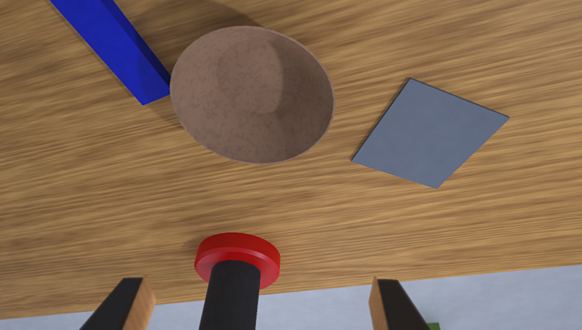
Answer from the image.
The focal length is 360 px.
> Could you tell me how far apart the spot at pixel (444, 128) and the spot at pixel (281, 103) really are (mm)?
117 mm
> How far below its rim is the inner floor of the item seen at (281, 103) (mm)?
30 mm
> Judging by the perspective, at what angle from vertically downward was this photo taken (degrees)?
45°
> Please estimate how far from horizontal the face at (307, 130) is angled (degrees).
58°
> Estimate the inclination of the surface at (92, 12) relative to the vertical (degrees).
90°
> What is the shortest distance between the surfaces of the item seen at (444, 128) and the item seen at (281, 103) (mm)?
50 mm
